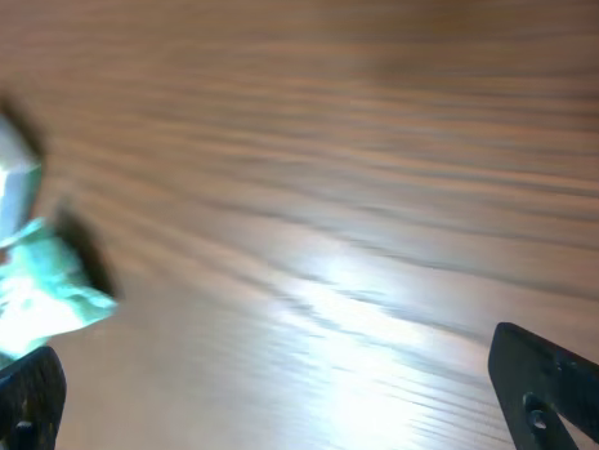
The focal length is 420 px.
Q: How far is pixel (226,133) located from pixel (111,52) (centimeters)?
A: It comes to 7.6 cm.
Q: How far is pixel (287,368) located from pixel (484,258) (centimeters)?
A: It comes to 10.8 cm.
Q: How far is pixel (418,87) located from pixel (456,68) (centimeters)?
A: It comes to 1.4 cm.
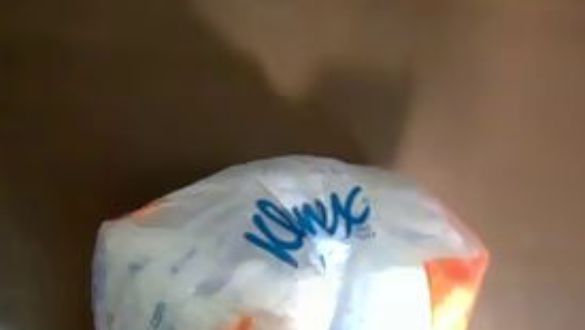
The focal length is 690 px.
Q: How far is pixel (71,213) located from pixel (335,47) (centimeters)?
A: It comes to 4.2 cm.
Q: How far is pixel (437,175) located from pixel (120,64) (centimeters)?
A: It comes to 6.0 cm.
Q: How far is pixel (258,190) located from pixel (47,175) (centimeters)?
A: It comes to 2.7 cm.
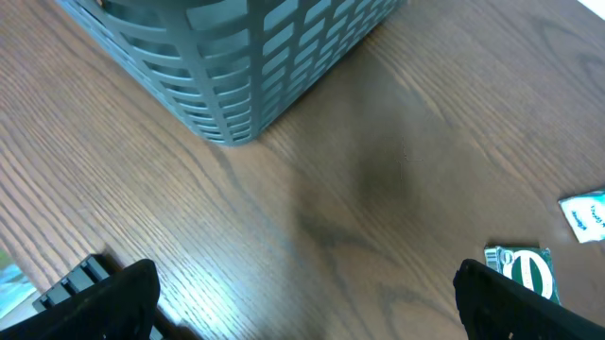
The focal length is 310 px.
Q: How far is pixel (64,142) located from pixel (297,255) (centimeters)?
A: It comes to 28.2 cm.
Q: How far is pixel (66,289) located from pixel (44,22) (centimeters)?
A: It comes to 31.5 cm.
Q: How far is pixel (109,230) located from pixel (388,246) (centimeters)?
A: It comes to 29.5 cm.
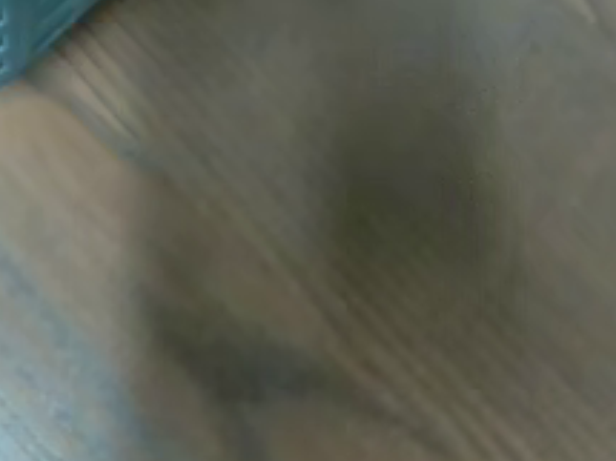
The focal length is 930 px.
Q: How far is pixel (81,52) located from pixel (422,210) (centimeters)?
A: It comes to 14.6 cm.
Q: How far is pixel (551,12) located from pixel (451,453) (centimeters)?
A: It comes to 18.8 cm.
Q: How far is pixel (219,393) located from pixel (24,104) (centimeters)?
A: It comes to 13.0 cm.
